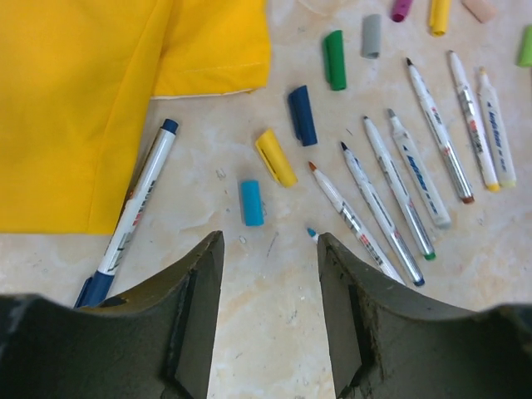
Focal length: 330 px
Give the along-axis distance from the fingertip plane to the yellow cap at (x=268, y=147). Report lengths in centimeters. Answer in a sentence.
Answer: The along-axis distance from the fingertips to the yellow cap at (x=268, y=147) works out to 8.8 centimeters.
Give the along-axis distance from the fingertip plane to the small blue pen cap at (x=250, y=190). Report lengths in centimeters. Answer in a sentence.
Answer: The along-axis distance from the fingertips to the small blue pen cap at (x=250, y=190) works out to 6.3 centimeters.
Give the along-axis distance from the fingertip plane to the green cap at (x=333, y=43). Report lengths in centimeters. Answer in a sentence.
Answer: The along-axis distance from the fingertips to the green cap at (x=333, y=43) works out to 15.7 centimeters.
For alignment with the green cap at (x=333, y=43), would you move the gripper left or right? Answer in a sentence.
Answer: Relative to my fingers, the green cap at (x=333, y=43) is on my right.
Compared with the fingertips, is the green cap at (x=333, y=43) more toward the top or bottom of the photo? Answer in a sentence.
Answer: The green cap at (x=333, y=43) is closer to the top edge than the fingertips.
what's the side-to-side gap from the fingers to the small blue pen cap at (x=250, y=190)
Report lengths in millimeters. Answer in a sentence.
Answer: The left-right offset of the small blue pen cap at (x=250, y=190) with respect to the end effector is 15 millimeters to the left.
